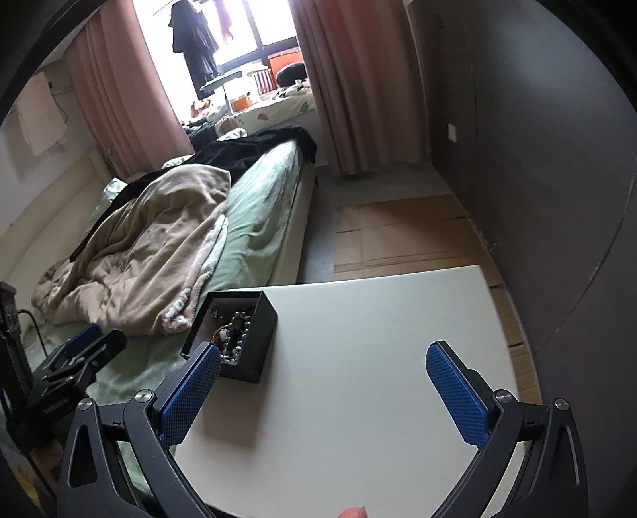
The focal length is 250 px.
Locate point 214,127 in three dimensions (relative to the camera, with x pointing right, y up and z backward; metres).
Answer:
(-0.796, 1.086, -1.459)

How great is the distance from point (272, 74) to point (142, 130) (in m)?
1.281

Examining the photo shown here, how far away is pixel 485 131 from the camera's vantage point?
2.207 ft

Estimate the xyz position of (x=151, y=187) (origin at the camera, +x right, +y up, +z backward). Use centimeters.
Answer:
(-54.2, 27.8, -61.0)

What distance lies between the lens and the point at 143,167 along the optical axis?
1.596 m

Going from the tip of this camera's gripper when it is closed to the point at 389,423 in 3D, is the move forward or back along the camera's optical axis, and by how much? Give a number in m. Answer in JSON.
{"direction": "forward", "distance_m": 0.100}

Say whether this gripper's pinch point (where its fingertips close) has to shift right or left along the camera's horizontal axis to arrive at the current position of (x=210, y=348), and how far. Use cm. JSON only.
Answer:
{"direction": "left", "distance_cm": 5.2}

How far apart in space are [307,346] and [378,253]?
2.631 feet

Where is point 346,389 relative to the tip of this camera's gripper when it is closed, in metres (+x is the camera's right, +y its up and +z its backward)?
(0.028, -0.102, -0.143)

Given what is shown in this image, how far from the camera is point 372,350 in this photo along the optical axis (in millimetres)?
299

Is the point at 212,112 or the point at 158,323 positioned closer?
the point at 158,323

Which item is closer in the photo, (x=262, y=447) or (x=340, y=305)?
(x=262, y=447)

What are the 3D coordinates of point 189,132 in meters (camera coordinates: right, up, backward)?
(-1.094, 1.170, -1.570)

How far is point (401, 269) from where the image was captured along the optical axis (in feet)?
3.150

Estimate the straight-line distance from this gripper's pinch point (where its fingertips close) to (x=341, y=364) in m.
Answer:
0.186

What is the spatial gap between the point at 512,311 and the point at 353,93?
1.398 meters

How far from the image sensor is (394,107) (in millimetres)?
1199

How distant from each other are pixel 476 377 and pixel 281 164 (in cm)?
100.7

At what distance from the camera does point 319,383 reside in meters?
0.285

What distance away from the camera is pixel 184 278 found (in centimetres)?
45.5

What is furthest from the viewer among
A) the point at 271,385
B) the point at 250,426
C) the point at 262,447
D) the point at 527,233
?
the point at 527,233

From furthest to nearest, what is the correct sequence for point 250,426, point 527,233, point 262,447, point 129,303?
point 527,233 → point 129,303 → point 250,426 → point 262,447

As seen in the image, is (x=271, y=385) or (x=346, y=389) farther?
(x=271, y=385)

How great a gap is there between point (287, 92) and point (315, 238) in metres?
1.062

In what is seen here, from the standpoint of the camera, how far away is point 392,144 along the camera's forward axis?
1.408 meters

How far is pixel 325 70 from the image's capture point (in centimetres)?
104.0

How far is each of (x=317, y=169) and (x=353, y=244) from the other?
0.843 meters
